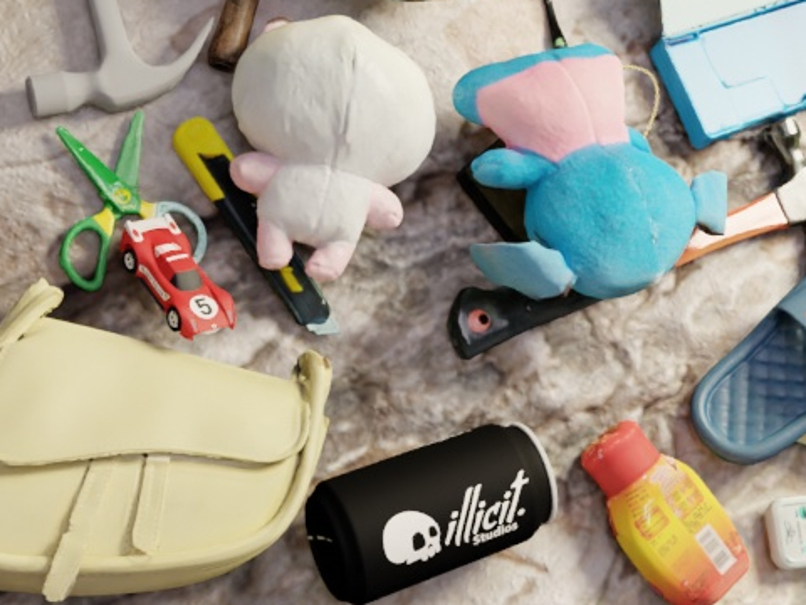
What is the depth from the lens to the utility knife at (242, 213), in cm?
102.5
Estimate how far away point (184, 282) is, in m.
0.95
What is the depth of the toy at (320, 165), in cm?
102.2
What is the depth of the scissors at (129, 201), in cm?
99.9
